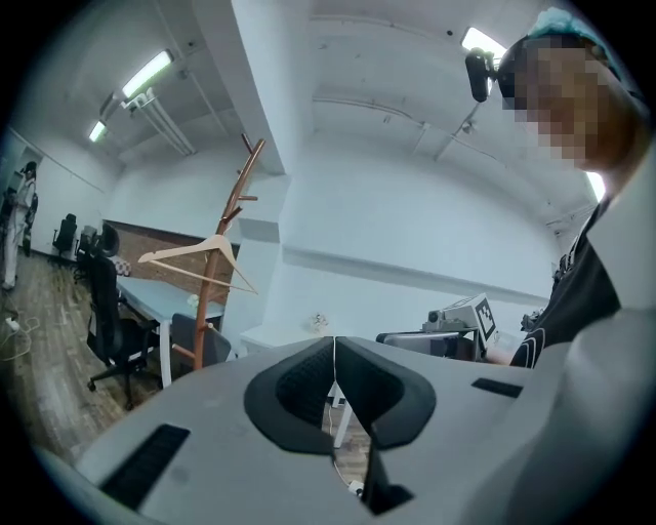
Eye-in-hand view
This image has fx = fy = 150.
<question>Tell me the distance from the viewpoint to pixel (460, 236). (in cm) A rough figure will do. Just the number.</question>
<answer>146</answer>
<question>State how much farther from the camera pixel (397, 252) is than pixel (451, 325). (in cm) A rough figure will do. Just the number.</question>
<answer>124</answer>
<question>Is pixel (365, 391) farther from the camera than pixel (383, 246), or is it the other way around?</question>
<answer>pixel (383, 246)</answer>
<question>Estimate the camera's range to pixel (470, 237). (in cm) A rough figure will do. Just the number.</question>
<answer>146</answer>
